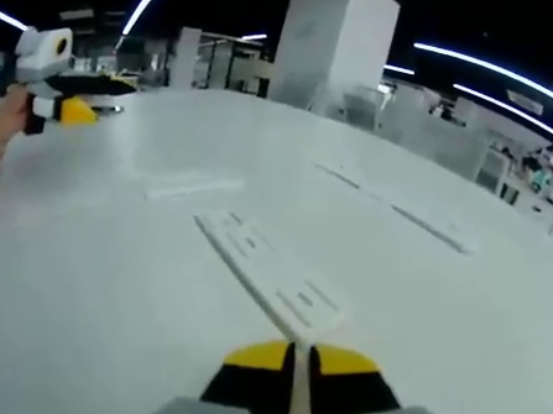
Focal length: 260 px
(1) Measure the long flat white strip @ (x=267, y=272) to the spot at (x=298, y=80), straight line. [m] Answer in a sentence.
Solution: Between the long flat white strip @ (x=267, y=272) and the spot at (x=298, y=80), the distance is 3.349 m.
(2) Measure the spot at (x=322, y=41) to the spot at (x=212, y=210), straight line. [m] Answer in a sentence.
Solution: Between the spot at (x=322, y=41) and the spot at (x=212, y=210), the distance is 3.287 m.
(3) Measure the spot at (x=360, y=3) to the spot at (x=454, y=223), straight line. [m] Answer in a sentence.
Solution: Between the spot at (x=360, y=3) and the spot at (x=454, y=223), the distance is 3.364 m.
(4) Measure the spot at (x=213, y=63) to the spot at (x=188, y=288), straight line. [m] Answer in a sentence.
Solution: Between the spot at (x=213, y=63) and the spot at (x=188, y=288), the distance is 6.140 m.
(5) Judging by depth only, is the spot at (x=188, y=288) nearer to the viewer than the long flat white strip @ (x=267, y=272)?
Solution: Yes.
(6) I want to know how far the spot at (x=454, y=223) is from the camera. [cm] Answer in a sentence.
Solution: Seen from the camera, the spot at (x=454, y=223) lies at a depth of 29.0 cm.
